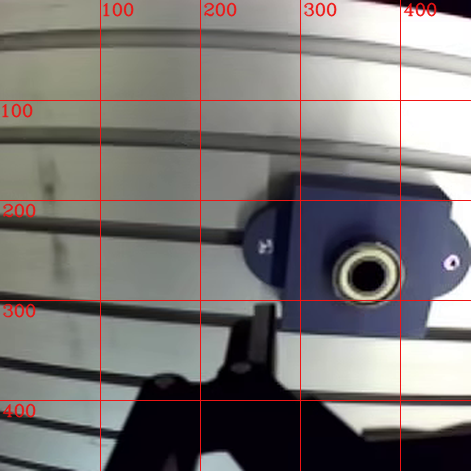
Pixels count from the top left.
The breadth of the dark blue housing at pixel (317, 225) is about 0.079 m.
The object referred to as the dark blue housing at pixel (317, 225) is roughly 0.117 m long.
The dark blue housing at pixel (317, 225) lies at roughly 0.239 m from the camera.
